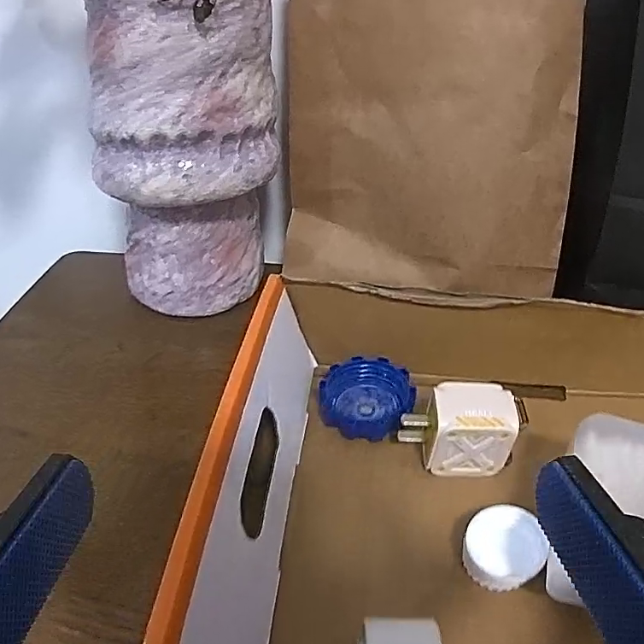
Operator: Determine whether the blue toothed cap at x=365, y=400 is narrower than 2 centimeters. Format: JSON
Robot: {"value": false}
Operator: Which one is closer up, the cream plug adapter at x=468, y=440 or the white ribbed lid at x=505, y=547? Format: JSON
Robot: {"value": "white ribbed lid"}
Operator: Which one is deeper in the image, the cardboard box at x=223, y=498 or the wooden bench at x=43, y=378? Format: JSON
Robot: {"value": "wooden bench"}
